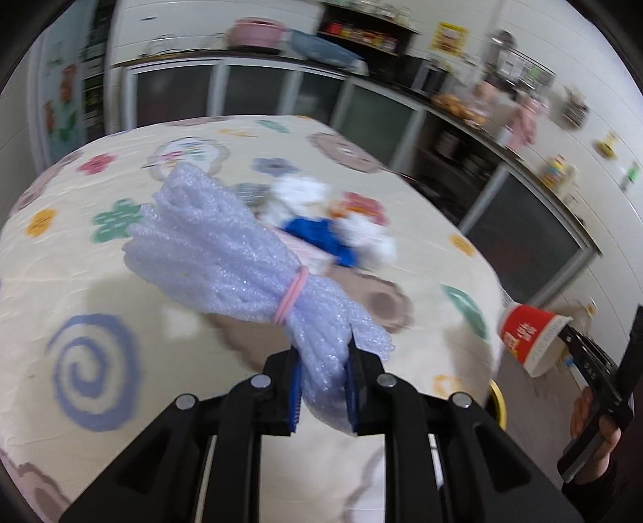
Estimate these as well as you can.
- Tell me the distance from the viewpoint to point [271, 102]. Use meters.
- ~1.191 metres.
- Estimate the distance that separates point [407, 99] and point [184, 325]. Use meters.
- ~1.486 metres.
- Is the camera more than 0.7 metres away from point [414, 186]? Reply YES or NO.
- YES.
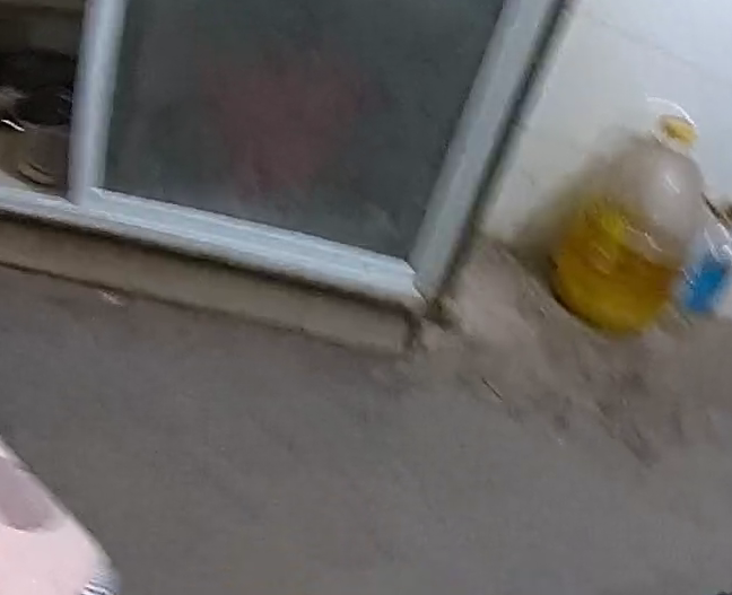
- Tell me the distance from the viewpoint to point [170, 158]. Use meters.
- ~1.059 metres.
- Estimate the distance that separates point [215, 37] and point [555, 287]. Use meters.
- ~0.964 metres.
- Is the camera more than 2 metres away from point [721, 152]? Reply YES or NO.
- NO.
